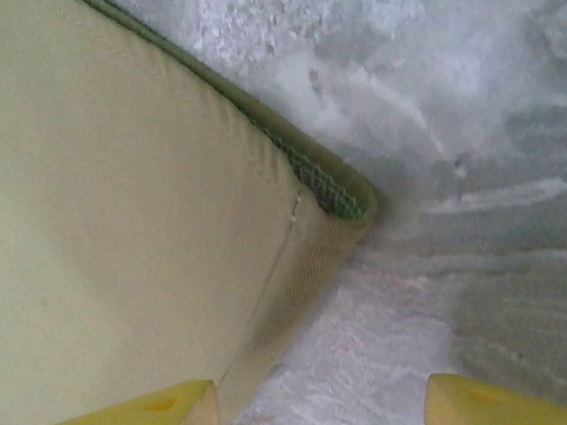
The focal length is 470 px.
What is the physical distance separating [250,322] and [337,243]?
0.121ft

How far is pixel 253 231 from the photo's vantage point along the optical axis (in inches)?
4.50

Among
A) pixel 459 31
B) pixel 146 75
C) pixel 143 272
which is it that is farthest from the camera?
pixel 143 272

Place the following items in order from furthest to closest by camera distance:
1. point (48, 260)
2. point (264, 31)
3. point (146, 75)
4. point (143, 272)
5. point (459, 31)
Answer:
point (48, 260), point (143, 272), point (146, 75), point (264, 31), point (459, 31)

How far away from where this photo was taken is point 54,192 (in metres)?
0.157

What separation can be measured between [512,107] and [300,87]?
1.64 inches

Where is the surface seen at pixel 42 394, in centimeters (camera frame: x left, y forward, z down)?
(10.3, 20.6, 7.8)

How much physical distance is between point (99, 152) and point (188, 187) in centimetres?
3.4

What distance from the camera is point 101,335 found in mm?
167

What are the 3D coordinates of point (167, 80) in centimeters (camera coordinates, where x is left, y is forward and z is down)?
(2.8, 11.7, -3.2)

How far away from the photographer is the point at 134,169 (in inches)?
5.21

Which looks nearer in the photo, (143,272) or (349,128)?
(349,128)

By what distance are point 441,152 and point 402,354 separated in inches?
1.82

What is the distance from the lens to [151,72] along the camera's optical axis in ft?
0.391

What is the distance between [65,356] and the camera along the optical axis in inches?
7.29

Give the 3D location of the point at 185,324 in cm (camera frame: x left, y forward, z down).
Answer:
(2.8, 13.9, 3.3)

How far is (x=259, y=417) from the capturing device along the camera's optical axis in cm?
13.5

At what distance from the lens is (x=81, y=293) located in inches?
6.53

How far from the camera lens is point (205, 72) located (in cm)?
11.1

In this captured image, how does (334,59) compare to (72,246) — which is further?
(72,246)

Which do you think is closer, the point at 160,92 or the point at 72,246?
the point at 160,92

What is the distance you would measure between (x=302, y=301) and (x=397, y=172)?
0.134ft

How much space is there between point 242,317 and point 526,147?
8.1cm
